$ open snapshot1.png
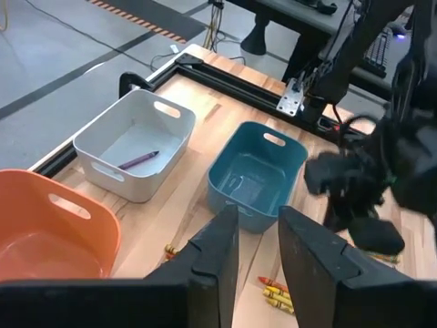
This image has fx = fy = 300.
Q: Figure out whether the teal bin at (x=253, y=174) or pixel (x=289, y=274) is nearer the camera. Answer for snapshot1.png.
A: pixel (x=289, y=274)
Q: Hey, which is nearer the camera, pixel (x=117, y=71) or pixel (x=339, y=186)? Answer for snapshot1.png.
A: pixel (x=339, y=186)
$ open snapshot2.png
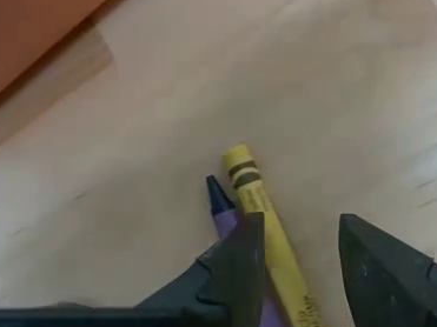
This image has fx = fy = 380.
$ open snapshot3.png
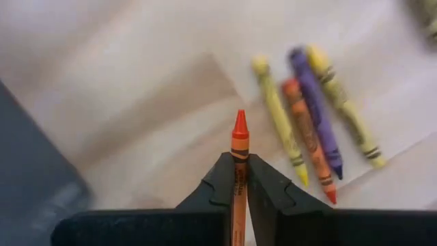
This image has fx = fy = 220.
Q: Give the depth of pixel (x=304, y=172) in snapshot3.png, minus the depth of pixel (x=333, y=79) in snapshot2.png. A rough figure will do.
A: 3 centimeters
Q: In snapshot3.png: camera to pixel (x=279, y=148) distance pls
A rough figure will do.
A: 15 centimeters
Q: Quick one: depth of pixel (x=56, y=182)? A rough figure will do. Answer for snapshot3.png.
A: 15 centimeters
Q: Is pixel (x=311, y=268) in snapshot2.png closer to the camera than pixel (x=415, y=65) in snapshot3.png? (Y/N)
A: Y
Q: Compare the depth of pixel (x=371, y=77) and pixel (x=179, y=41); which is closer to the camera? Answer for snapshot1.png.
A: pixel (x=371, y=77)
